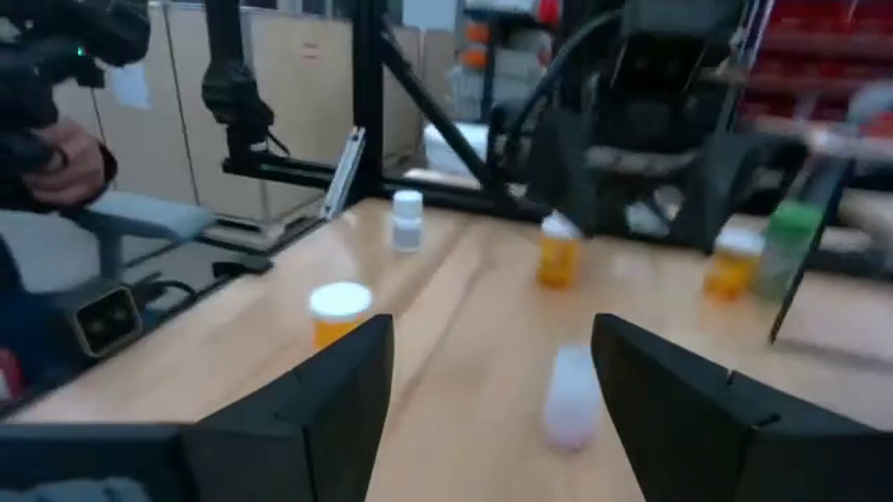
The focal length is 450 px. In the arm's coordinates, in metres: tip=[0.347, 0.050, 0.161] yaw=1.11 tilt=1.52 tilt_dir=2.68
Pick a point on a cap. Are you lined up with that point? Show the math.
Cap: at (339, 299)
Where the gripper would land if lowered straight down: below the image
Offset right in the image ≈ -0.082 m
Offset up in the image ≈ 0.187 m
Image right, in the arm's axes = (cos(yaw), sin(yaw)) = (cos(1.11), sin(1.11)) = (0.445, 0.896)
Image up, in the arm's axes = (-sin(yaw), cos(yaw)) = (-0.896, 0.445)
Move = offset right × image right + offset up × image up = -0.082 × (0.445, 0.896) + 0.187 × (-0.896, 0.445) = (-0.204, 0.010) m
Goal = tip + move = (0.347, 0.050) + (-0.204, 0.010) = (0.143, 0.060) m
Distance to move = √((-0.204)² + 0.010²) = 0.204 m
Lined up (within 0.02 m)? 0.204 ≥ 0.02, so no
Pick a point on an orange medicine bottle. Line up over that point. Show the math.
Orange medicine bottle: at (560, 237)
Where the gripper would land if lowered straight down: below the image
Offset right in the image ≈ 0.110 m
Offset up in the image ≈ 0.344 m
Image right, in the arm's axes = (cos(yaw), sin(yaw)) = (cos(1.11), sin(1.11)) = (0.445, 0.896)
Image up, in the arm's axes = (-sin(yaw), cos(yaw)) = (-0.896, 0.445)
Move = offset right × image right + offset up × image up = 0.110 × (0.445, 0.896) + 0.344 × (-0.896, 0.445) = (-0.259, 0.252) m
Goal = tip + move = (0.347, 0.050) + (-0.259, 0.252) = (0.088, 0.302) m
Distance to move = √((-0.259)² + 0.252²) = 0.361 m
Lined up before the move (within 0.02 m)? 0.361 ≥ 0.02, so no
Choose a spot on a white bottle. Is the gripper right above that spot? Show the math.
White bottle: at (572, 413)
Where the gripper would land if lowered straight down: below the image
Offset right in the image ≈ 0.077 m
Offset up in the image ≈ 0.130 m
Image right, in the arm's axes = (cos(yaw), sin(yaw)) = (cos(1.11), sin(1.11)) = (0.445, 0.896)
Image up, in the arm's axes = (-sin(yaw), cos(yaw)) = (-0.896, 0.445)
Move = offset right × image right + offset up × image up = 0.077 × (0.445, 0.896) + 0.130 × (-0.896, 0.445) = (-0.082, 0.127) m
Goal = tip + move = (0.347, 0.050) + (-0.082, 0.127) = (0.265, 0.177) m
Distance to move = √((-0.082)² + 0.127²) = 0.151 m
Lined up (within 0.02 m)? 0.151 ≥ 0.02, so no
